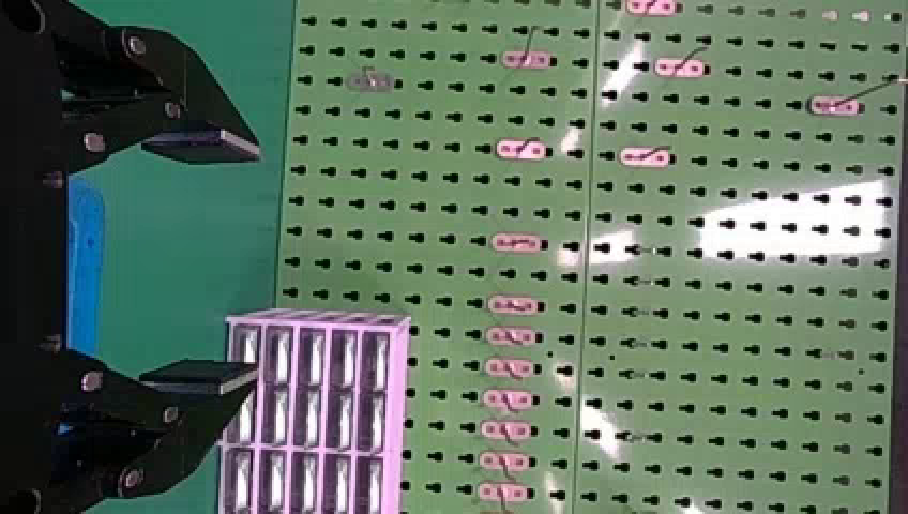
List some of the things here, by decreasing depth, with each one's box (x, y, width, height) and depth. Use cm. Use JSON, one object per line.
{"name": "pink pegboard hook", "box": [501, 51, 52, 20], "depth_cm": 74.5}
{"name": "pink pegboard hook", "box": [655, 58, 54, 21], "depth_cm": 74.1}
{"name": "pink pegboard hook", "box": [497, 139, 51, 22], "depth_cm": 74.1}
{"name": "pink pegboard hook", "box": [493, 233, 51, 20], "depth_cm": 74.0}
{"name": "pink pegboard hook", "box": [621, 146, 51, 23], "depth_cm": 73.9}
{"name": "pink pegboard hook", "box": [488, 296, 56, 21], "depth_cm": 73.8}
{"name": "pink pegboard hook", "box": [486, 328, 52, 19], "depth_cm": 73.7}
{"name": "pink pegboard hook", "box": [486, 358, 49, 21], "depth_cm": 73.6}
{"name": "green pegboard", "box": [278, 0, 628, 514], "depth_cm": 73.6}
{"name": "pink pegboard hook", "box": [809, 96, 54, 22], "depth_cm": 73.6}
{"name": "pink pegboard hook", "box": [482, 390, 51, 23], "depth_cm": 73.5}
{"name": "pink pegboard hook", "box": [480, 420, 53, 25], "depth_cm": 73.3}
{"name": "pink pegboard hook", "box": [480, 452, 51, 21], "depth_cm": 73.3}
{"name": "pink pegboard hook", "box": [480, 482, 49, 21], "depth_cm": 73.2}

